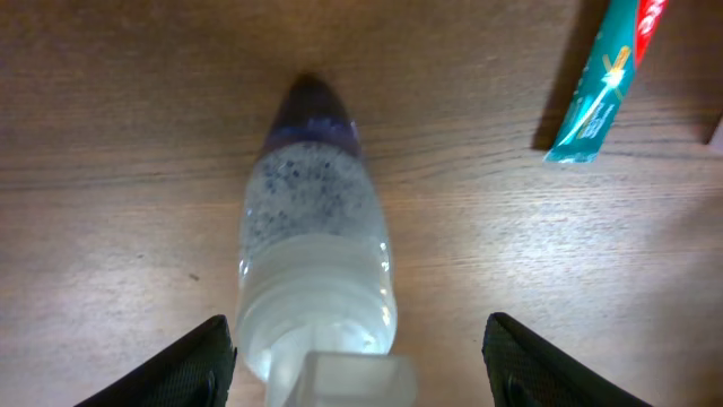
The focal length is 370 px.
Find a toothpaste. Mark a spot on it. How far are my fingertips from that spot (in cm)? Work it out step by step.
Where the fingertips would meet: pixel (359, 334), depth: about 9.5 cm
Toothpaste: pixel (630, 20), depth: about 16.7 cm
Ahead = object depth - fingertip depth = 16.7 - 9.5 = 7.2 cm
Right of the fingertips: about 12.5 cm
Down from the fingertips: about -11.8 cm
Straight-line distance = sqrt(ahead^2 + right^2 + down^2) = sqrt(7.2^2 + 12.5^2 + (-11.8)^2) = 18.6 cm
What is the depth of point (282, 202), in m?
0.11
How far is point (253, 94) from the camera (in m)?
0.18
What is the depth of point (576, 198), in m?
0.23
